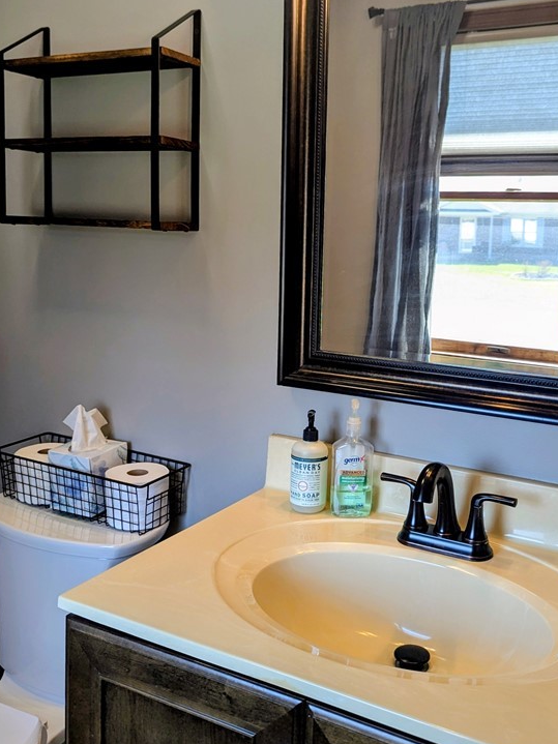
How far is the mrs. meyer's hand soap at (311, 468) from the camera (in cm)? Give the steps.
Edges: (311, 410), (307, 513)
Actual size ≈ 18.5 cm
Size in the image = √((311 − 307)² + (513 − 410)²) = 103 px
Focal length ≈ 730 px
Depth = focal length × actual size ÷ size in the image = 730 × 18.5 ÷ 103 = 131.1 cm
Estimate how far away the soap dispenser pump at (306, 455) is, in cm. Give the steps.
Edges: (309, 410), (309, 514)
Actual size ≈ 18.5 cm
Size in the image = 514 − 410 = 104 px
Depth = focal length × actual size ÷ size in the image = 730 × 18.5 ÷ 104 = 129.9 cm
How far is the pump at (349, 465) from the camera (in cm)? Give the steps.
Edges: (353, 399), (353, 518)
Actual size ≈ 20.8 cm
Size in the image = 518 − 399 = 119 px
Depth = focal length × actual size ÷ size in the image = 730 × 20.8 ÷ 119 = 127.6 cm
